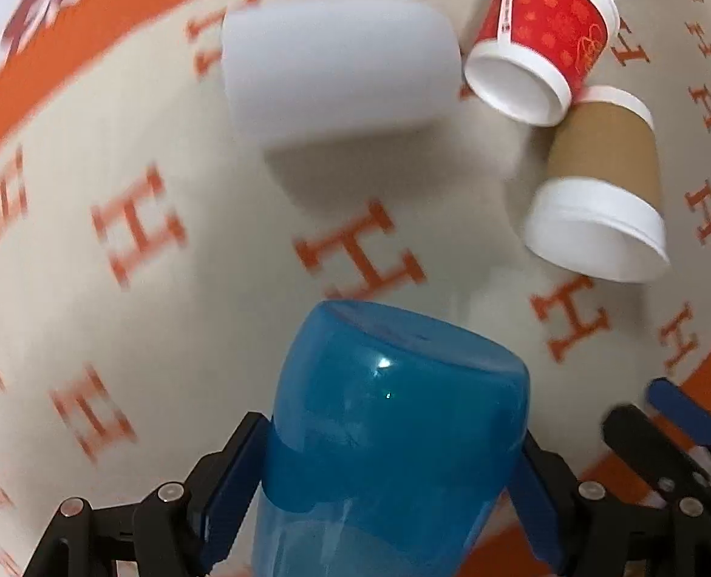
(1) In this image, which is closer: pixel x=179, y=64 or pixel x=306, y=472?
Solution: pixel x=306, y=472
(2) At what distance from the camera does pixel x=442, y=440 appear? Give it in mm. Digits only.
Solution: 78
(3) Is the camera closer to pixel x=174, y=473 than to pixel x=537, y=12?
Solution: no
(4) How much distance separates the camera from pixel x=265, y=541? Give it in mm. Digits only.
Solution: 96
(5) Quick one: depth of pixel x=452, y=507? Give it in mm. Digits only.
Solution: 80
